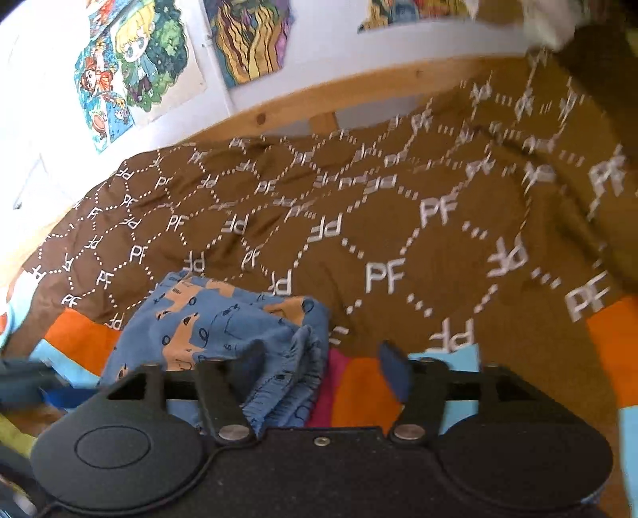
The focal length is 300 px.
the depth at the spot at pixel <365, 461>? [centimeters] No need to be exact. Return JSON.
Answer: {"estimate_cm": 5}
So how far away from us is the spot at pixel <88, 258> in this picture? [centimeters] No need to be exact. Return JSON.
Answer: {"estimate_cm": 35}
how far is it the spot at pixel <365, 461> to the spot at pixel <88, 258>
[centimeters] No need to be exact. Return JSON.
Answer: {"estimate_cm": 48}
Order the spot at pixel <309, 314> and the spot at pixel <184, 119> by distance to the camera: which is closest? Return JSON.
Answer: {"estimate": "spot at pixel <309, 314>"}
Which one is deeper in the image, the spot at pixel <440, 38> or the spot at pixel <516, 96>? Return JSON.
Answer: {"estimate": "spot at pixel <440, 38>"}
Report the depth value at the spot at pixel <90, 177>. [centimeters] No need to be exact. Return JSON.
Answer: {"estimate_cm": 77}
